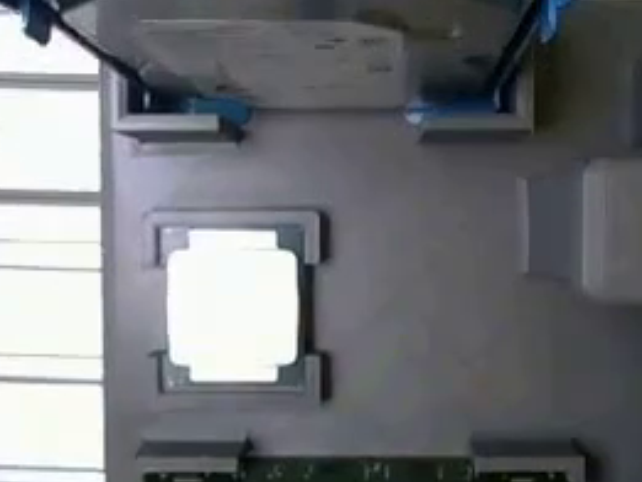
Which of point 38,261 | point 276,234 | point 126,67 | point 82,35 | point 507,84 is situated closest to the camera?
point 82,35

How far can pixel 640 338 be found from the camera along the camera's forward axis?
318 millimetres

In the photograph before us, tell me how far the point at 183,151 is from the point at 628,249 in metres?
0.183

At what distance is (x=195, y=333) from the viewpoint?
317 millimetres

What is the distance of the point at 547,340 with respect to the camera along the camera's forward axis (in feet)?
1.052

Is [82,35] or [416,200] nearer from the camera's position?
[82,35]

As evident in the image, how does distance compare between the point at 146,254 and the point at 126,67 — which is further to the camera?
the point at 146,254

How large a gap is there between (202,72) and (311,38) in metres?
0.050

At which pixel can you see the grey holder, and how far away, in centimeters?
[424, 330], 32.4 centimeters

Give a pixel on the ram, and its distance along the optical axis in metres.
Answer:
[328,466], 0.324 metres

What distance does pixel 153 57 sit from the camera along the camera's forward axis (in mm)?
243

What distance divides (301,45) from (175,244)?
0.370 feet

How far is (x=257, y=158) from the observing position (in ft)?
1.076

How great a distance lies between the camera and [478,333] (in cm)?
32.2

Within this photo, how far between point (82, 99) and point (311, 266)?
0.099 metres

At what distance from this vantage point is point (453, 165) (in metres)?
0.323

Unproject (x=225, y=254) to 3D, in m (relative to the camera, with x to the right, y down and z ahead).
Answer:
(-0.031, 0.004, 0.316)

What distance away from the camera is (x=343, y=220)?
326mm

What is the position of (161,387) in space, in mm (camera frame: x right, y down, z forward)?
(-52, 48, 322)
